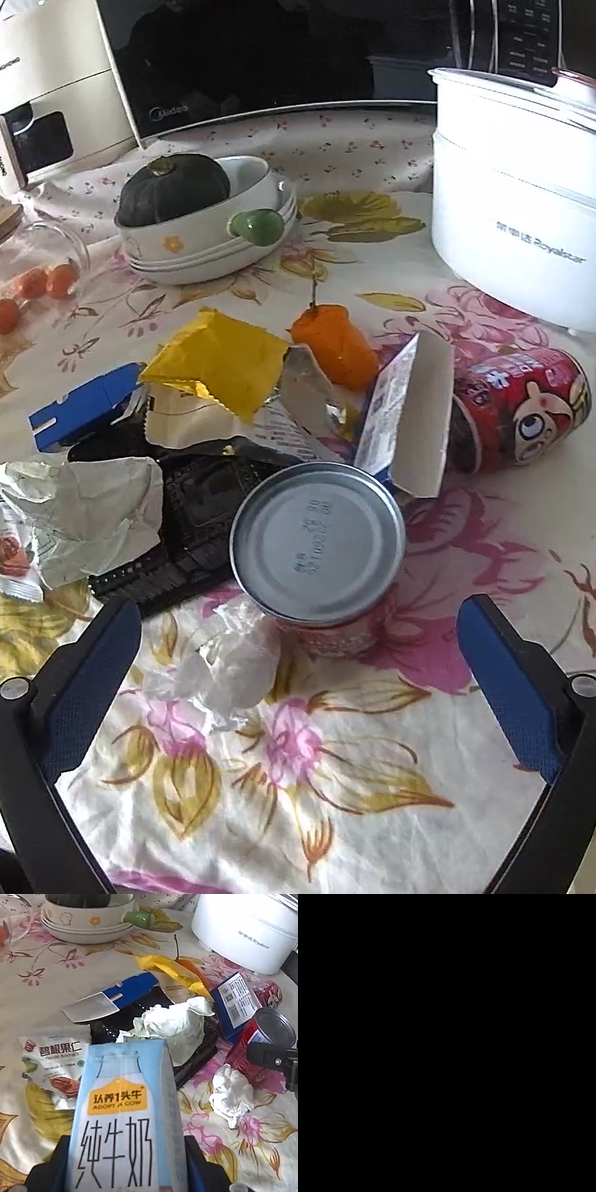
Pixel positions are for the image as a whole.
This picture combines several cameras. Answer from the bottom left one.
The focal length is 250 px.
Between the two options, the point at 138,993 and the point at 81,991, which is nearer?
the point at 138,993

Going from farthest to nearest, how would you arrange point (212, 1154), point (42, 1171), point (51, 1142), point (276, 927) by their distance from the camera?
point (276, 927), point (212, 1154), point (51, 1142), point (42, 1171)

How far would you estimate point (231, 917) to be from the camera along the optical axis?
398 mm

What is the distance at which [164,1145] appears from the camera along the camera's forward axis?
9.1 centimetres

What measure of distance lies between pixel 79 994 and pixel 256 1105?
0.845ft

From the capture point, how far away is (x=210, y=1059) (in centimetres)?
29.8

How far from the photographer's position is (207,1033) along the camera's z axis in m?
0.276

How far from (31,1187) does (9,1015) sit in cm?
25.0

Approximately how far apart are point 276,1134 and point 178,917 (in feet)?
1.672

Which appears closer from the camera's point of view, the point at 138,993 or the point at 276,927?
the point at 138,993

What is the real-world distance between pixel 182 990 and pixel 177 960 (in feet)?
0.354

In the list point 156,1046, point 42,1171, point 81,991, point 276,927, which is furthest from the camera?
point 276,927

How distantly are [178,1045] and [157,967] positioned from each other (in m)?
0.118

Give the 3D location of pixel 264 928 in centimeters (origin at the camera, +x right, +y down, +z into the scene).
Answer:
(20.5, -20.6, 38.2)

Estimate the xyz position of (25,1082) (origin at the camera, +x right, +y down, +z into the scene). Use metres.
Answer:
(-0.120, 0.035, 0.225)

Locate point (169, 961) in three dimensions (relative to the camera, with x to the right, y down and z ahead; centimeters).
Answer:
(2.5, -9.7, 28.9)

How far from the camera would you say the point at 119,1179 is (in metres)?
0.081

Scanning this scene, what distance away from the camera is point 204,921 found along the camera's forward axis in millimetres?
450

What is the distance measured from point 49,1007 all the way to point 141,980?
12.1 centimetres

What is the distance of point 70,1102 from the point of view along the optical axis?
20.9 cm

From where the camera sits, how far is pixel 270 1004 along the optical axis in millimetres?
348

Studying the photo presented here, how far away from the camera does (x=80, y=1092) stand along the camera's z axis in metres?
0.114
